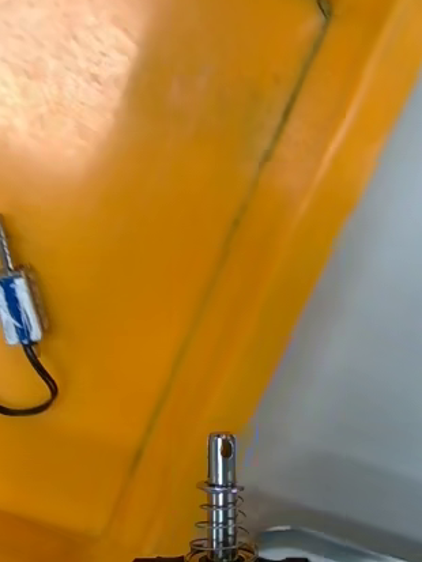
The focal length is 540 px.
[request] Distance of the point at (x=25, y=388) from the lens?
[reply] approx. 9.6 in
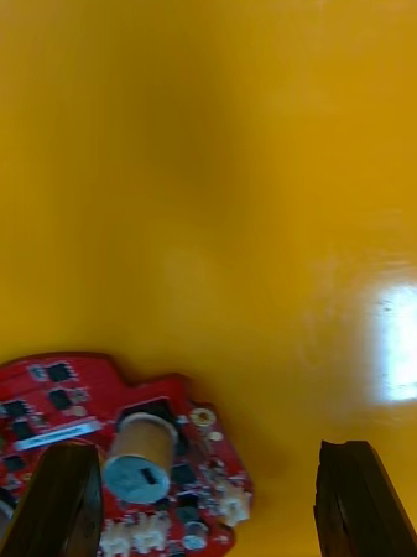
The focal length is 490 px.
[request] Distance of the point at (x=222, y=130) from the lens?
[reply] approx. 3.6 in
